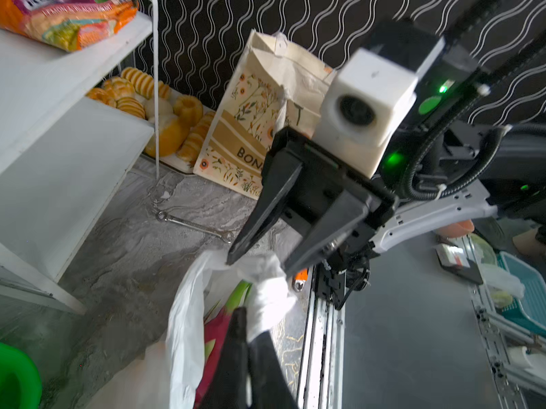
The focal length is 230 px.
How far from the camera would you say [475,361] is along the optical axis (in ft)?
2.126

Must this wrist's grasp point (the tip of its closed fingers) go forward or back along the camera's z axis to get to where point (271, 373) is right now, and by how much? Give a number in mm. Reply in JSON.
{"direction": "back", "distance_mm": 27}

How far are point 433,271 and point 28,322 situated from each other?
0.960 m

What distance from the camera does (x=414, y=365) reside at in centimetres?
57.3

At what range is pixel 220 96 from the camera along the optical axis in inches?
27.19

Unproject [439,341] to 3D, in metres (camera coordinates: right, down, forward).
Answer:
(0.406, 0.316, 0.633)

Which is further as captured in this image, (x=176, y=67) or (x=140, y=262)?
(x=176, y=67)

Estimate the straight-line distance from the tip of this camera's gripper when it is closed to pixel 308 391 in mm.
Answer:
464

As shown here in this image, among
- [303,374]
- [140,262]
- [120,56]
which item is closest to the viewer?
[120,56]

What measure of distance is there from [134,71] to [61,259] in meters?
0.576

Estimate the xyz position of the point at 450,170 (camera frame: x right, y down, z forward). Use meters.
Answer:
(0.190, -0.035, 0.268)

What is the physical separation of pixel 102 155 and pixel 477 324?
98.9 centimetres

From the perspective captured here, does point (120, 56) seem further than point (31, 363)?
No

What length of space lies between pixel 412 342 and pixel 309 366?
0.286 m

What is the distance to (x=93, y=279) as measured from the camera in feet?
1.283

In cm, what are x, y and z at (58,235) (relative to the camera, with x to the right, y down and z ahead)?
(-27.2, 3.7, 26.6)

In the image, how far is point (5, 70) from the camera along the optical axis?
161mm

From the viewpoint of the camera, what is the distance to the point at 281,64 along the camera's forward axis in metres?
0.501

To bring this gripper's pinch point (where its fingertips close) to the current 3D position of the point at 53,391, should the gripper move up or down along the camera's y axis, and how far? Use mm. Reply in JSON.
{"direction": "down", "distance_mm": 206}

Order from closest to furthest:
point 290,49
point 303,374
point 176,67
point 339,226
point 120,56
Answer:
point 339,226 < point 120,56 < point 303,374 < point 290,49 < point 176,67

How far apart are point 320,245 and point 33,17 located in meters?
0.289

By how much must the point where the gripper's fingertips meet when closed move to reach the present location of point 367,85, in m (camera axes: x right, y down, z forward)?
(0.053, -0.097, 0.010)

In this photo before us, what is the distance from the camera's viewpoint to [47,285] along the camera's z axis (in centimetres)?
23.1

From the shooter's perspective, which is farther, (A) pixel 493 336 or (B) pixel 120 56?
(A) pixel 493 336

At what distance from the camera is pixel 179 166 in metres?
0.565

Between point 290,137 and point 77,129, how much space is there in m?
0.373

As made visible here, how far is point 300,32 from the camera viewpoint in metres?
0.516
